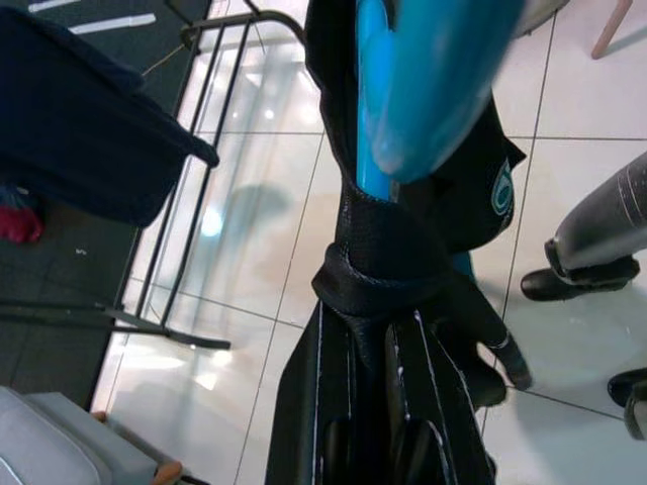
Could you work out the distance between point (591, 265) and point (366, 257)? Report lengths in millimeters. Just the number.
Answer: 532
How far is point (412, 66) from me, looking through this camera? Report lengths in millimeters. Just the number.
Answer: 85
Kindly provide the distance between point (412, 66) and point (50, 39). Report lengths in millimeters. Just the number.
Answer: 874
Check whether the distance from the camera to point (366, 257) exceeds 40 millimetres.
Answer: Yep
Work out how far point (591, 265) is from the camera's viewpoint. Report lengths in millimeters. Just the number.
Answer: 504
